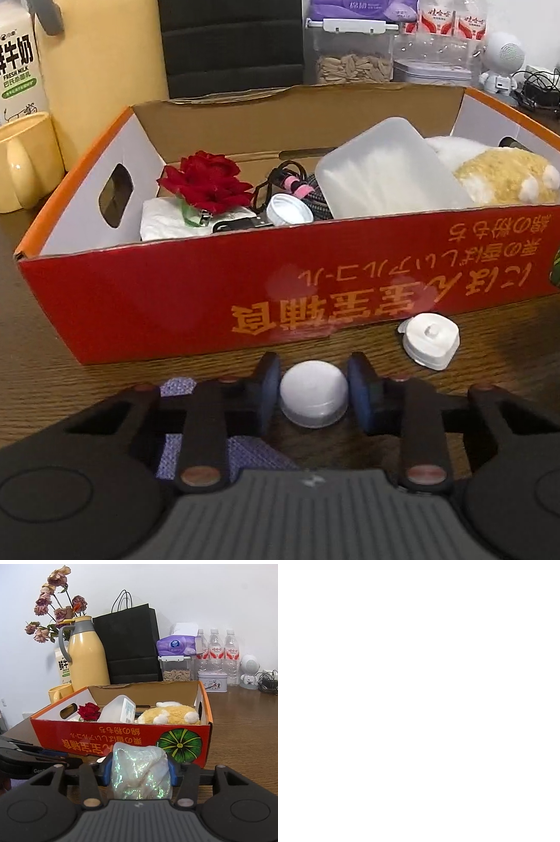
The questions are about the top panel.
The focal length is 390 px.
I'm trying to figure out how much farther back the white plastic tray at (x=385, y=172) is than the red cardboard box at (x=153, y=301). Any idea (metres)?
0.035
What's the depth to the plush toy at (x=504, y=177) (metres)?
0.183
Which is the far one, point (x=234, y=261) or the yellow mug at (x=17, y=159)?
yellow mug at (x=17, y=159)
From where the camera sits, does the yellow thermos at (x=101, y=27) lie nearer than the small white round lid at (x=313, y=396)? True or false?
False.
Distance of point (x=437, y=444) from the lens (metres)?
0.068
